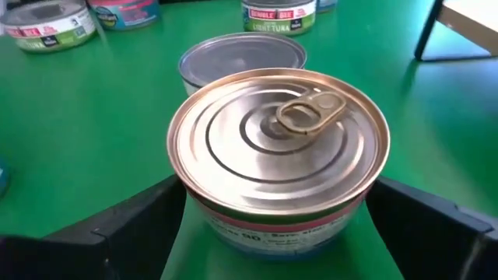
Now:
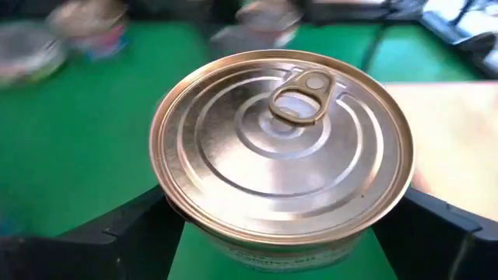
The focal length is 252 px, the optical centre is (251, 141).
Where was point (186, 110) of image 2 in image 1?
moved
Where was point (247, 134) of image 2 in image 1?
moved
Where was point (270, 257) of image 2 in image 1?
on the gripper
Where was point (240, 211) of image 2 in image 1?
moved
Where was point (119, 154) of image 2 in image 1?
[148, 96]
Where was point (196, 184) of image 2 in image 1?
moved
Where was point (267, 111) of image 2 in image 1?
moved
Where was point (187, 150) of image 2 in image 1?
moved
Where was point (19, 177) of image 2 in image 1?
[38, 118]
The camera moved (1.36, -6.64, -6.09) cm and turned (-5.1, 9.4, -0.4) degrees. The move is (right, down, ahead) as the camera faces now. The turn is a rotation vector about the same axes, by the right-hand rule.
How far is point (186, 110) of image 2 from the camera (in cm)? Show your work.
Same point in image 1: it moved, so can't triangulate
Estimated depth ≈ 9.2 cm
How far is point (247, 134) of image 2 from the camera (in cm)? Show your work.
Same point in image 1: it moved, so can't triangulate
Estimated depth ≈ 8.5 cm
